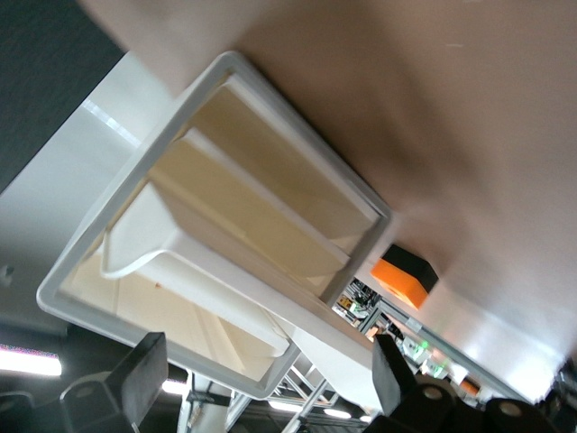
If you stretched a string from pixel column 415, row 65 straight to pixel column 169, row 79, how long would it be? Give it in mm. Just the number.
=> 536
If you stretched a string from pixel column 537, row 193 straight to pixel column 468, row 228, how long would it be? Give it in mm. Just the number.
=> 119
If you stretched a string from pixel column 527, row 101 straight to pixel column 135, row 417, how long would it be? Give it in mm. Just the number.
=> 218
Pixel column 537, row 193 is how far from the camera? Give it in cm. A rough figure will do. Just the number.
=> 22
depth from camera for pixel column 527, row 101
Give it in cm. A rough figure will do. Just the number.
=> 17
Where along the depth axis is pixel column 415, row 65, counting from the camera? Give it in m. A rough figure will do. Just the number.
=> 0.20
